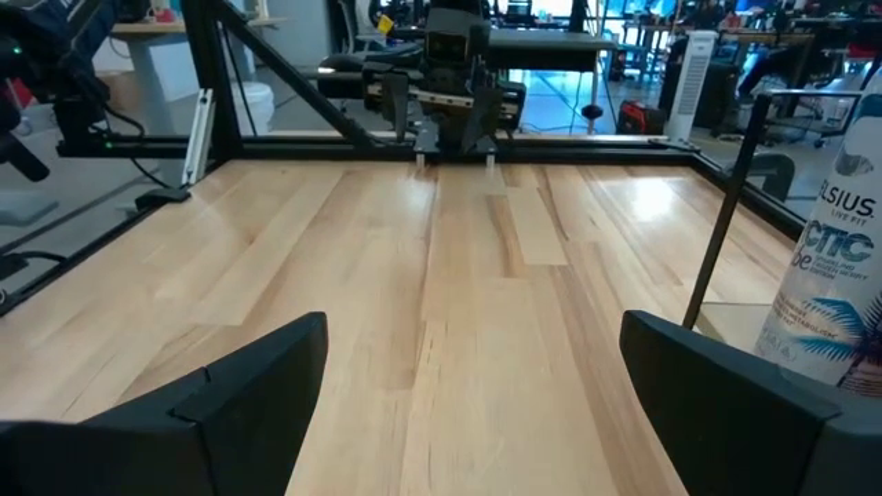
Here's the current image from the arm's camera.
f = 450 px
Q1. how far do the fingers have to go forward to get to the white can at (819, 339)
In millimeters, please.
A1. Ignoring sideways offset, the white can at (819, 339) is ahead of the fingertips along the gripper's axis by 86 mm.

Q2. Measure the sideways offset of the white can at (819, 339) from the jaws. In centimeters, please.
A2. Measured sideways from the fingers, the position of the white can at (819, 339) is 17.0 cm right.

